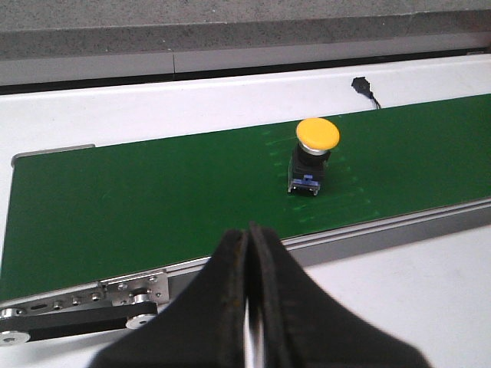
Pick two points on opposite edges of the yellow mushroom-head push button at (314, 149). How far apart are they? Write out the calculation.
Real size ≈ 6.8 cm
Endpoints: (307, 189), (321, 118)
Size in the image = sqrt((321 - 307)^2 + (189 - 118)^2) = 72 px
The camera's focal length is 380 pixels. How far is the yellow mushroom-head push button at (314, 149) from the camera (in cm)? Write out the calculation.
Depth = focal length * real size / size in the image = 380 * 6.8 / 72 = 35.9 cm
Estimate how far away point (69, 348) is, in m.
0.333
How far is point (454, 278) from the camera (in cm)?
40.4
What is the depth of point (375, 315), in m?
0.373
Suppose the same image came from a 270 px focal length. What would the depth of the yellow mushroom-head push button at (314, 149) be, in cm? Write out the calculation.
Depth = focal length * real size / size in the image = 270 * 6.8 / 72 = 25.5 cm
